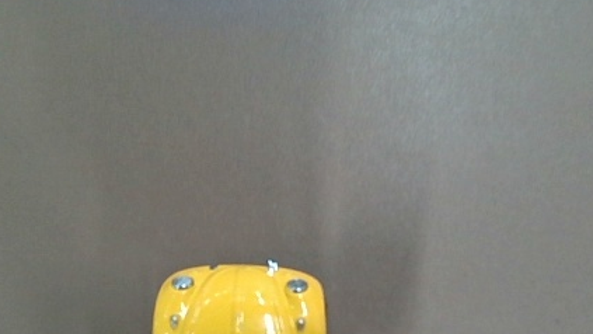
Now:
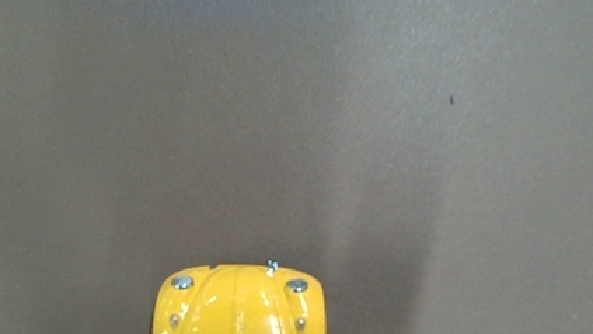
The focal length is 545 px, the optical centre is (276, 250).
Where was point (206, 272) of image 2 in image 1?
moved
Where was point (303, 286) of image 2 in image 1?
moved
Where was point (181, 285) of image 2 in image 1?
moved
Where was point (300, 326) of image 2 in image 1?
moved
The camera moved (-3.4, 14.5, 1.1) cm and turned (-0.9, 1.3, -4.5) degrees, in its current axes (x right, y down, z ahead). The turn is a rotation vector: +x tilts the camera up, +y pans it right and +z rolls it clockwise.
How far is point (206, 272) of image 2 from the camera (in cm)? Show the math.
Match in image 1: it moved, so can't triangulate
Depth by eye ≈ 14.4 cm
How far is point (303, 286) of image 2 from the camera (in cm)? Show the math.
Match in image 1: it moved, so can't triangulate
Depth by eye ≈ 14.1 cm
